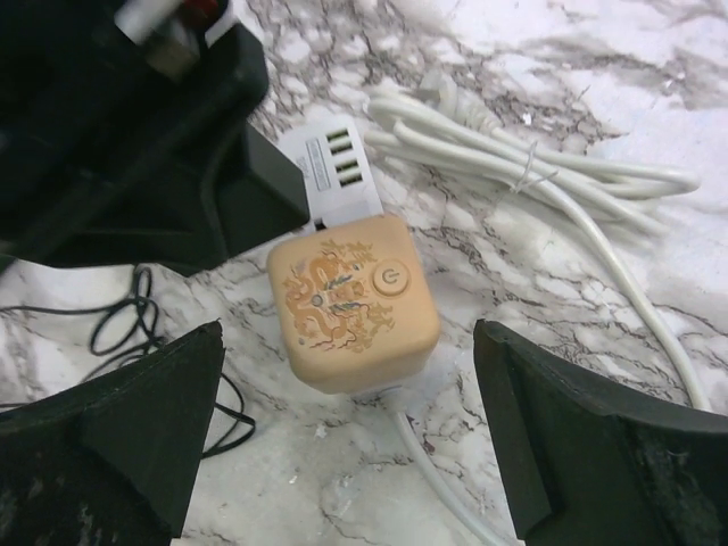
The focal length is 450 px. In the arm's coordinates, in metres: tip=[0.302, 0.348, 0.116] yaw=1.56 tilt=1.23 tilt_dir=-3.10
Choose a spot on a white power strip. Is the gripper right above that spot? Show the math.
White power strip: pixel (327, 148)
Going straight down, the gripper lands at: (355, 340)
Error right in the image ≈ -0.026 m
Error up in the image ≈ 0.126 m
Image right, in the arm's axes = (cos(yaw), sin(yaw)) = (cos(1.56), sin(1.56)) = (0.011, 1.000)
Image up, in the arm's axes = (-sin(yaw), cos(yaw)) = (-1.000, 0.011)
Move = error right × image right + error up × image up = -0.026 × (0.011, 1.000) + 0.126 × (-1.000, 0.011) = (-0.126, -0.025) m
Goal = tip + move = (0.302, 0.348) + (-0.126, -0.025) = (0.176, 0.323) m
Distance to move = √((-0.126)² + (-0.025)²) = 0.128 m
Lined up (within 0.02 m)? 0.128 ≥ 0.02, so no
